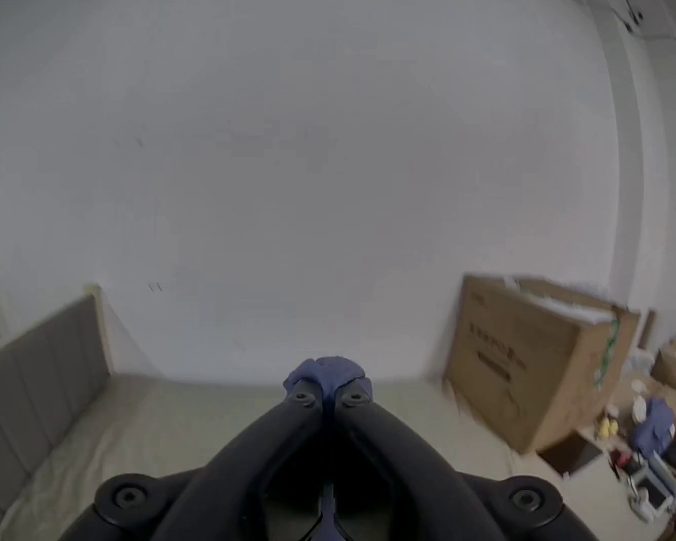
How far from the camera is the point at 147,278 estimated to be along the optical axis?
0.924m

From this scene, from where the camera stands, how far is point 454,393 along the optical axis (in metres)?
1.111

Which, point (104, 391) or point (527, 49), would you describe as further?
point (527, 49)

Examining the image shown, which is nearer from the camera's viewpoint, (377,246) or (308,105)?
(308,105)

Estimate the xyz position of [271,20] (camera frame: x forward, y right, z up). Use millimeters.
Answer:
(788, -247, 945)

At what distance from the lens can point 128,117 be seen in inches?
30.51

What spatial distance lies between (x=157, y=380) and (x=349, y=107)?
4.268 feet

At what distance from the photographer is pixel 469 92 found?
37.81 inches

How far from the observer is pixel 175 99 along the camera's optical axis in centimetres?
80.0

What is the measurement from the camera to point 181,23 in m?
0.722

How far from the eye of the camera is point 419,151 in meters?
0.995

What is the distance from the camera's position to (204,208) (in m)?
0.914

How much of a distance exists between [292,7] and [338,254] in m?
1.005

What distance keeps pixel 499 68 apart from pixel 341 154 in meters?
0.880

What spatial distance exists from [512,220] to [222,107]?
1.277 meters

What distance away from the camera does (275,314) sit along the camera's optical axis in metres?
1.048

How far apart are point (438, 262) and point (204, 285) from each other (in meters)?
0.911

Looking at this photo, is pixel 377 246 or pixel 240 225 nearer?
pixel 240 225

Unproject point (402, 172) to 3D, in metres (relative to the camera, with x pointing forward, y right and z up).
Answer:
(1.004, 0.240, 0.362)

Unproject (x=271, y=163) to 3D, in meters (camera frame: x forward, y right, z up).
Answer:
(0.922, -0.227, 0.367)

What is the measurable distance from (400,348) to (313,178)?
779 mm
